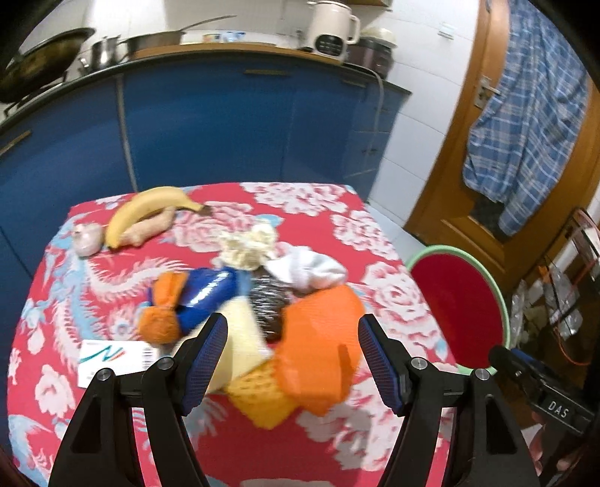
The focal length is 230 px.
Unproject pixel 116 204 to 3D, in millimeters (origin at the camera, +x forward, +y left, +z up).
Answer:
(312, 314, 91)

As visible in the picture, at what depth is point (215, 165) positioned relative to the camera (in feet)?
1.859

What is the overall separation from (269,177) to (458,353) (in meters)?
0.739

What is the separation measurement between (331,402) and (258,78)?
651 millimetres

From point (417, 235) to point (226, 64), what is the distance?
4.267 ft

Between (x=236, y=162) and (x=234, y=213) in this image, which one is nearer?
(x=234, y=213)

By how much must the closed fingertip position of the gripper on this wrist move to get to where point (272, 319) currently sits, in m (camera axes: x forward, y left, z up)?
(0.049, 0.018, -0.016)

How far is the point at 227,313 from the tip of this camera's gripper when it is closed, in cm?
5.8

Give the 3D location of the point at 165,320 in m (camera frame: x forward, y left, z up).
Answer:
(0.153, 0.100, -0.050)

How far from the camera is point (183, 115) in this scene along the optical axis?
40.8 cm

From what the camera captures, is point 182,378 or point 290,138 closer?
point 182,378

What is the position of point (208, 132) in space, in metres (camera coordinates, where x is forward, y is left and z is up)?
(0.485, 0.213, 0.305)

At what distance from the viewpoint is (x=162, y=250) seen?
0.261m

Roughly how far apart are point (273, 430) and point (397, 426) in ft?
0.370

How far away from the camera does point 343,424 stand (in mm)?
157

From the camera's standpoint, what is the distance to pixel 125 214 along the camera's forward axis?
25.4 centimetres

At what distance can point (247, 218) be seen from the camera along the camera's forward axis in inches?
12.68

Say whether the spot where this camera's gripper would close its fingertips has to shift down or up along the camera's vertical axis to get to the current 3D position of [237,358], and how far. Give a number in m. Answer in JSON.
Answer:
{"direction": "down", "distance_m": 0.035}

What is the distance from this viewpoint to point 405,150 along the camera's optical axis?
3.593 feet

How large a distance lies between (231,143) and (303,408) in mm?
605

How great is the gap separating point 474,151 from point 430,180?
0.318m

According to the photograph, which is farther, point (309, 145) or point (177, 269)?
point (309, 145)

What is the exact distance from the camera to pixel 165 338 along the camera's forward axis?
0.151 metres

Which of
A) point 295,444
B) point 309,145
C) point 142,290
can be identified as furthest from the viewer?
point 309,145

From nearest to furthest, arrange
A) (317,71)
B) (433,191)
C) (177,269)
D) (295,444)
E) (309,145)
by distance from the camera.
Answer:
(295,444) → (177,269) → (317,71) → (309,145) → (433,191)

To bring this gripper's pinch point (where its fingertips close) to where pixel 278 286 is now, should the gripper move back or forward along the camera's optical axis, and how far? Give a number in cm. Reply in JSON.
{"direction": "forward", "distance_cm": 7.7}

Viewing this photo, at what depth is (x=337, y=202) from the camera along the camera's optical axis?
1.267ft
